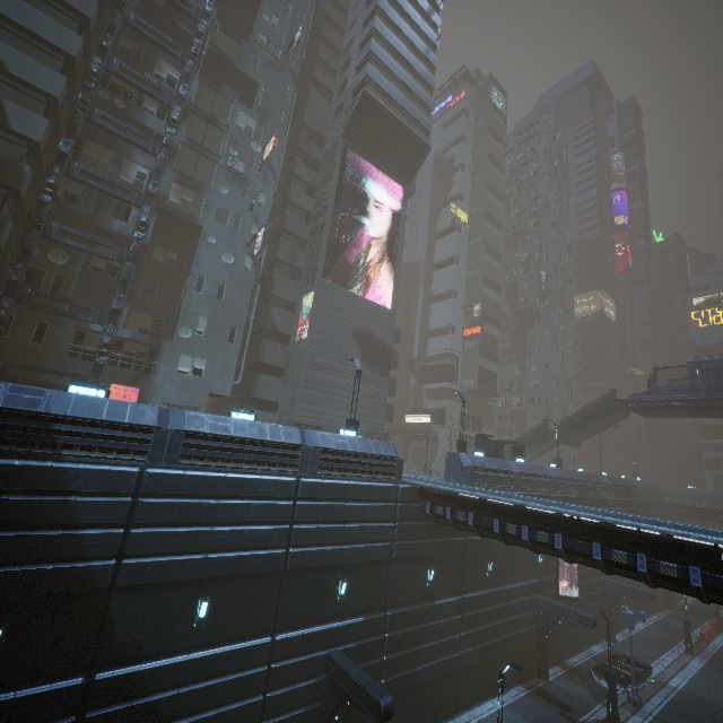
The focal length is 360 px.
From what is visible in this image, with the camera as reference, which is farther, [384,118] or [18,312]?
[384,118]

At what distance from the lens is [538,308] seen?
214ft

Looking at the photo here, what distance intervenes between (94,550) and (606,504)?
40.9 meters

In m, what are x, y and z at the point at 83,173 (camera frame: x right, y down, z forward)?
(-17.54, -11.85, 22.77)

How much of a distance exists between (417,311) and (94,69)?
4874cm

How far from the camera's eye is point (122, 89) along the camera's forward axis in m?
24.8

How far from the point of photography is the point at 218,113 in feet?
95.1

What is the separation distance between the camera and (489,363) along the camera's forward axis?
5609cm

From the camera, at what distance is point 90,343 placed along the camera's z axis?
2273cm

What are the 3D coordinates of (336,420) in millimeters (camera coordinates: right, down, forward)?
(-2138, 4989, 30406)

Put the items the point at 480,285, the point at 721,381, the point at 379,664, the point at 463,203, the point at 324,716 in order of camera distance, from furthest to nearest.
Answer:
the point at 463,203
the point at 480,285
the point at 721,381
the point at 379,664
the point at 324,716

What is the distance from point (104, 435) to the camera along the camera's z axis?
12.2m

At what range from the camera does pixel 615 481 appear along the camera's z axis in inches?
1538

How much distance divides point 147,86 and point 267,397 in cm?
2414

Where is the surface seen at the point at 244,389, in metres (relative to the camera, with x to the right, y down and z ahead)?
(-9.37, 2.22, 28.97)

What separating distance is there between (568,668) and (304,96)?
178 ft

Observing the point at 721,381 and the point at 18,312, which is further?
the point at 721,381

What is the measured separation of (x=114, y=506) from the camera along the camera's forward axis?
11.6m

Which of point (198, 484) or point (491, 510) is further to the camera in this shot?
point (491, 510)

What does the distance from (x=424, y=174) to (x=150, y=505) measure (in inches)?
2909

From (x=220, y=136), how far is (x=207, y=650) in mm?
32992

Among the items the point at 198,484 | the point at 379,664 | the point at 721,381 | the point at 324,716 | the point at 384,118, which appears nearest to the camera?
the point at 198,484

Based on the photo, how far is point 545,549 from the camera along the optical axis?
14.7 metres
